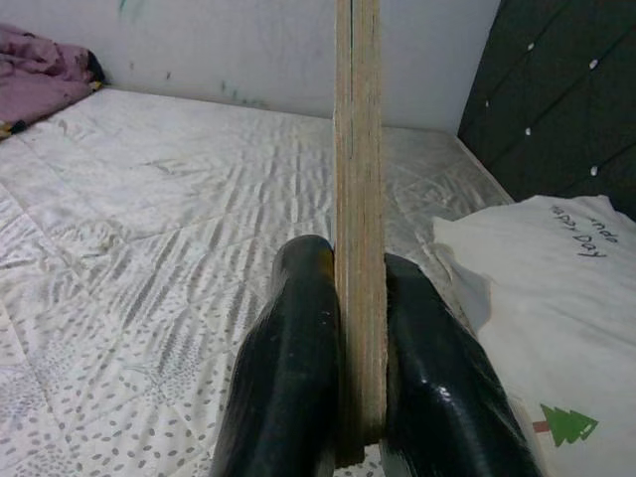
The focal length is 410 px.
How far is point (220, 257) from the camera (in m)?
0.696
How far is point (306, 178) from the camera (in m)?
1.000
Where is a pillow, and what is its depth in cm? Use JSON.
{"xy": [542, 267], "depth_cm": 56.1}
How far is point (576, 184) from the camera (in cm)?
83.9
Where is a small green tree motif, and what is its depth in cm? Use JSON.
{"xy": [570, 426], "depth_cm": 40.8}
